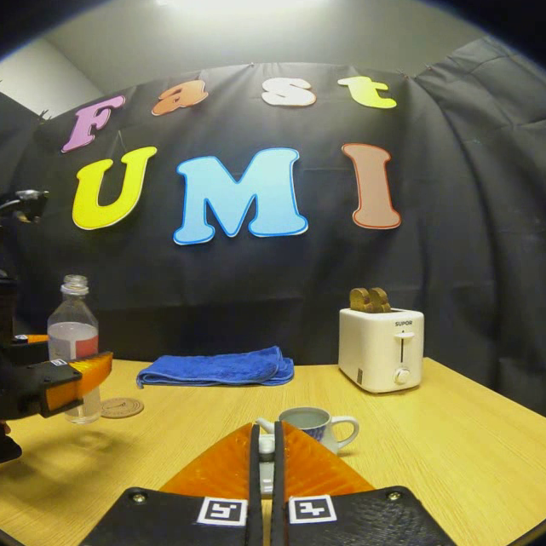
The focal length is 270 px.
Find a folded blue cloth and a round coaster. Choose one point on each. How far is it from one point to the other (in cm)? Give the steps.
Folded blue cloth: at (218, 368), depth ≈ 59.4 cm
Round coaster: at (121, 408), depth ≈ 40.3 cm
Gap in the image plane ≈ 15.6 cm
Depth gap = 59.4 - 40.3 = 19.1 cm
Straight-line distance = √(gap in the image plane² + depth gap²) = √(15.6² + 19.1²) = 24.7 cm
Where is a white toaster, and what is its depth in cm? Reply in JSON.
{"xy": [381, 348], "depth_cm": 45.0}
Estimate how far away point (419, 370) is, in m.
0.450
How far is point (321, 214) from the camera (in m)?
0.664
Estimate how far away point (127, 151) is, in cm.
66.7
